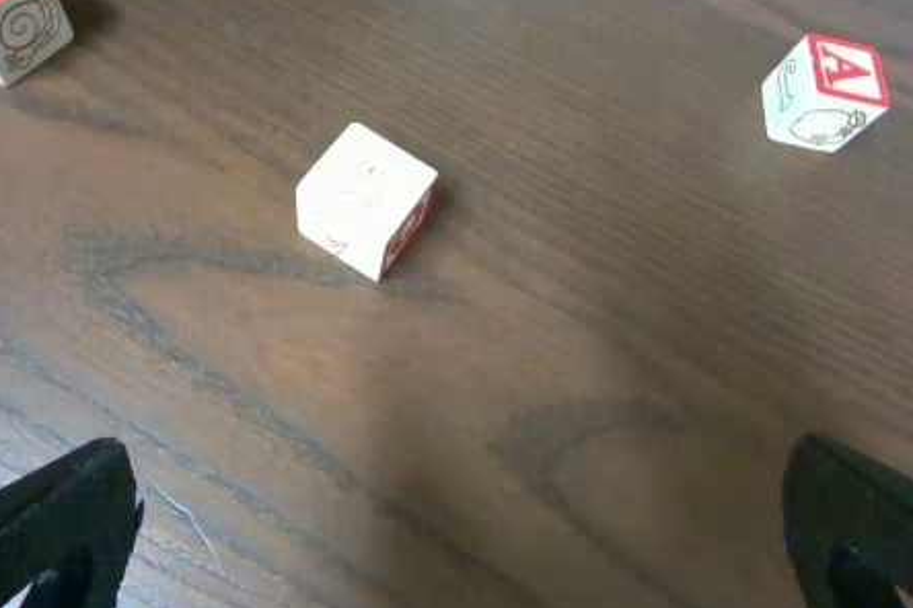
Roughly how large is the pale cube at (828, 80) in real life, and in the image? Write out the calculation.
Physical span: about 4.1 cm
Endpoints: (814, 147), (838, 39)
Apparent span = sqrt((838 - 814)^2 + (147 - 39)^2) = 111 px
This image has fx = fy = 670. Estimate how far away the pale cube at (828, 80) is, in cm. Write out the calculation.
Distance from the camera = focal length * physical span / apparent span = 670 * 4.1 / 111 = 24.7 cm
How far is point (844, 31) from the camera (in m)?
0.297
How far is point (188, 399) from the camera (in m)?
0.184
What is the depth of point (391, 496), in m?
0.182
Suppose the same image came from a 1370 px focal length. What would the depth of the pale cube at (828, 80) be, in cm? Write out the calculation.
Distance from the camera = focal length * physical span / apparent span = 1370 * 4.1 / 111 = 50.6 cm
